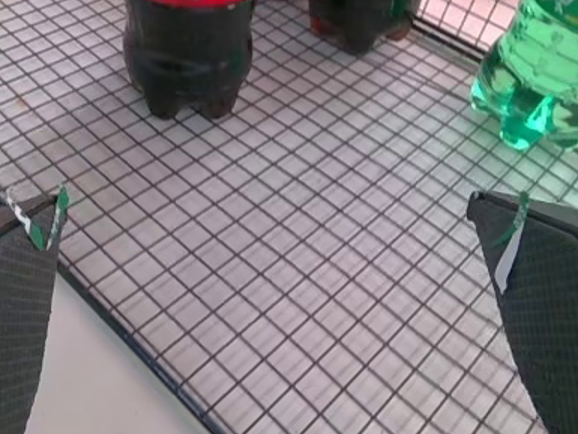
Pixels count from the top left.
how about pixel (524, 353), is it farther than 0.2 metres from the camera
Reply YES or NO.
NO

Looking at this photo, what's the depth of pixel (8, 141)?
0.261 metres

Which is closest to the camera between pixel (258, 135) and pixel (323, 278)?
Pixel (323, 278)

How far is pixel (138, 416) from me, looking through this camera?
0.195 metres

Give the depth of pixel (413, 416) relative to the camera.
0.214 metres

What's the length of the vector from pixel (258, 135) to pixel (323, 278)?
0.086 metres

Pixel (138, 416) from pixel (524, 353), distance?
0.140 metres

